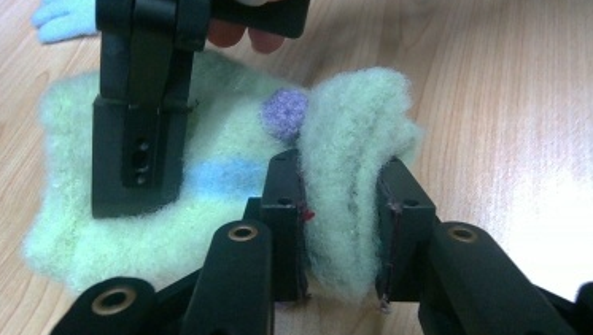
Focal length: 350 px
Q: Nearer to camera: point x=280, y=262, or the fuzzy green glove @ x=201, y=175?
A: point x=280, y=262
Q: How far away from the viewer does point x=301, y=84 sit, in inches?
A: 6.3
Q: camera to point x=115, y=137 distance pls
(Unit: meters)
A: 0.080
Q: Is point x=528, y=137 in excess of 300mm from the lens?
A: no
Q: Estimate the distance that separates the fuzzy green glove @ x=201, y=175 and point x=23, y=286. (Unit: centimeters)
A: 10.8
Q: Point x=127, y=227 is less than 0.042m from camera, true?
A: no
